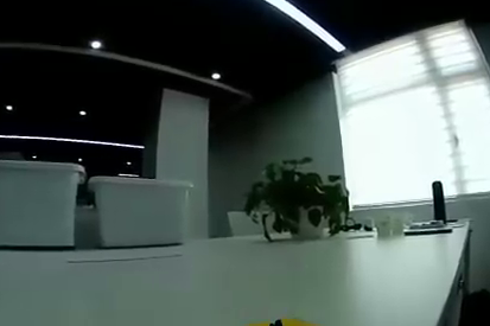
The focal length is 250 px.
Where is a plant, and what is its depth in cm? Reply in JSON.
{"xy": [290, 190], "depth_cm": 94.7}
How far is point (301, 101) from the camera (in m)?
3.032
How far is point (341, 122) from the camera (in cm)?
263.0
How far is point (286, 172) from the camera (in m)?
1.027
